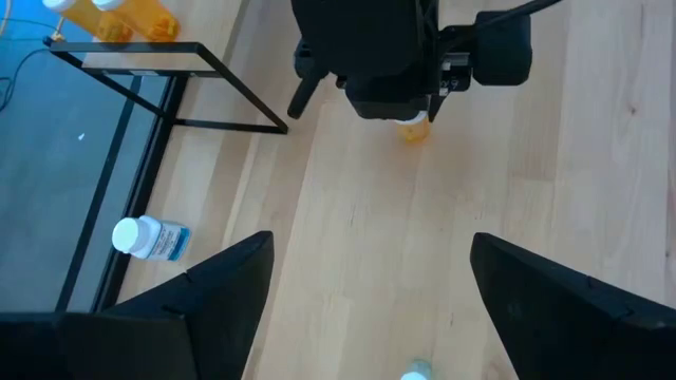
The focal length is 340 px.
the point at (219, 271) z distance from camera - 77 mm
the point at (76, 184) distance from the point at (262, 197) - 1873 mm
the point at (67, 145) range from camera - 1898 mm
